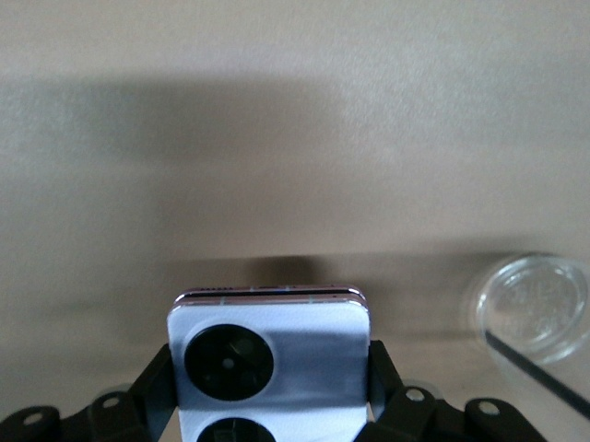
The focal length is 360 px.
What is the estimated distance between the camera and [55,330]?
173 mm

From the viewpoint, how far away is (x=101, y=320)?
172 mm

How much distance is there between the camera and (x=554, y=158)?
0.153m

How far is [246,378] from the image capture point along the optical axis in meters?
0.123

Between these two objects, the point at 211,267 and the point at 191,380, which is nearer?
the point at 191,380

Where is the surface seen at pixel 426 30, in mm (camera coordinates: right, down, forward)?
(50, -74, 137)

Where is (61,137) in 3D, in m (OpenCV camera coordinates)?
(-0.098, -0.035, 0.146)

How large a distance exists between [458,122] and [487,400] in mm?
104

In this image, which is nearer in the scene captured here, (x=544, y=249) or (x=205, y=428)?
(x=205, y=428)

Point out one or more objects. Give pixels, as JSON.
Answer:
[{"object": "clear round lid-like disc", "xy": [538, 307]}]

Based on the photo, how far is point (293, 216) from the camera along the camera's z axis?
0.158m

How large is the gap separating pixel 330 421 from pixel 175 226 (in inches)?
4.00

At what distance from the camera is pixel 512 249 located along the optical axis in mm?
165

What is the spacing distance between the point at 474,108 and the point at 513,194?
43 millimetres

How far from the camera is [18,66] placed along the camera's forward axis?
0.452 feet

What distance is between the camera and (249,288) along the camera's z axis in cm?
12.9

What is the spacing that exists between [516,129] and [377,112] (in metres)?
0.060

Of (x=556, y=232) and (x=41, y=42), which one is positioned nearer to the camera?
(x=41, y=42)
